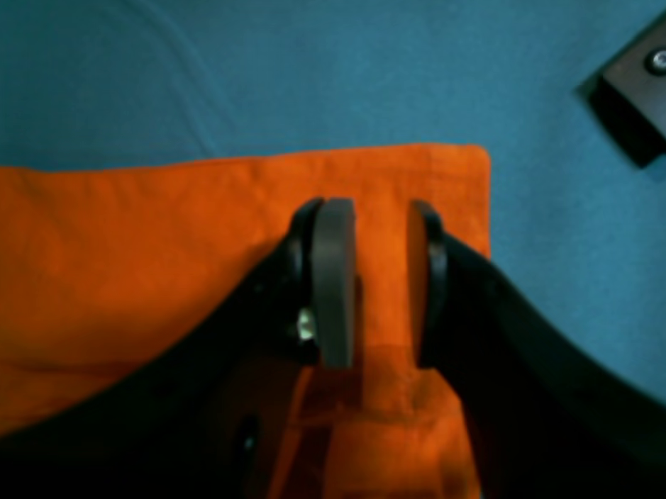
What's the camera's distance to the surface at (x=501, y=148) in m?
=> 0.148 metres.
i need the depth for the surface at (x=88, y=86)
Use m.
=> 0.203 metres.
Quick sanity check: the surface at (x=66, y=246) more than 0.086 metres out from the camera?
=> Yes.
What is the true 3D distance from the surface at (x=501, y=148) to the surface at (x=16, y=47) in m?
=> 0.246 metres.
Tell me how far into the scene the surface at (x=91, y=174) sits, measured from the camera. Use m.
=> 0.197 metres.
